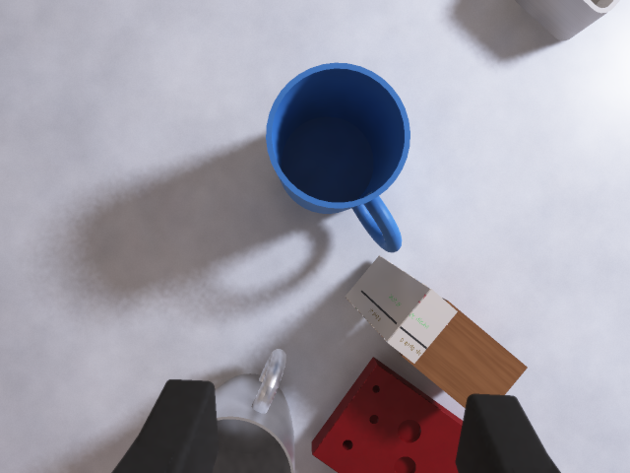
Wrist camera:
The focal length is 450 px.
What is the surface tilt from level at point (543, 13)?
90 deg
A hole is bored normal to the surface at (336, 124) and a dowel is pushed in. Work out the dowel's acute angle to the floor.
90 deg
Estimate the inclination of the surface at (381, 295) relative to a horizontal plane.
73 deg
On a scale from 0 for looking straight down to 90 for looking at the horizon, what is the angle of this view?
2 deg
